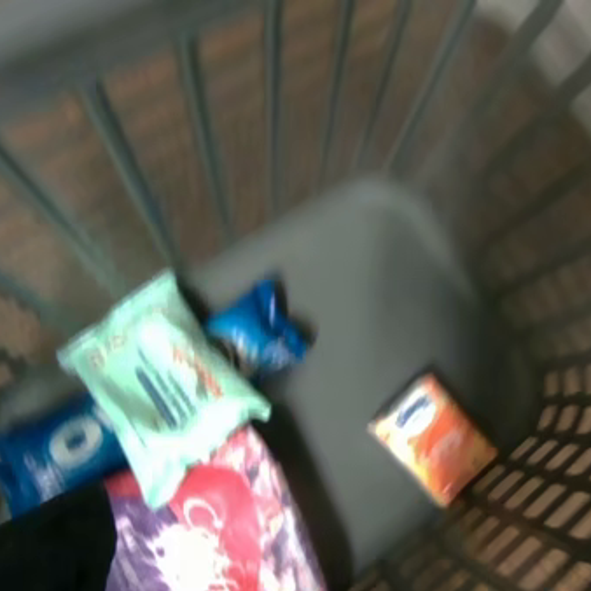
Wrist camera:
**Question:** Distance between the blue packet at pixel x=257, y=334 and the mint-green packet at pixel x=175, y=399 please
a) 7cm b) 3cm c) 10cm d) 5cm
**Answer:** a

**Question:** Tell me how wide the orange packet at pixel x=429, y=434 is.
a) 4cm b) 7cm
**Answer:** b

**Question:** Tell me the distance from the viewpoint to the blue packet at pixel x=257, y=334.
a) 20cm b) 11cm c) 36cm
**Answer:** c

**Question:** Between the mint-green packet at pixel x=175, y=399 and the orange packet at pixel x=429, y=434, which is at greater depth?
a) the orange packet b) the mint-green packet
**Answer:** a

